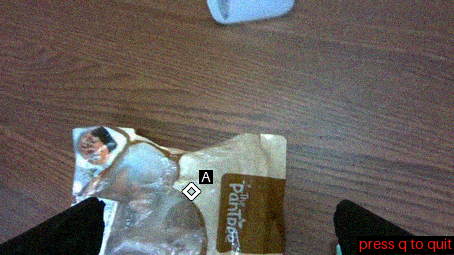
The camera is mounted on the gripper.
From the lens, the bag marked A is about 0.21 metres away.
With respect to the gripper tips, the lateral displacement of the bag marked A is 0.03 metres to the left.
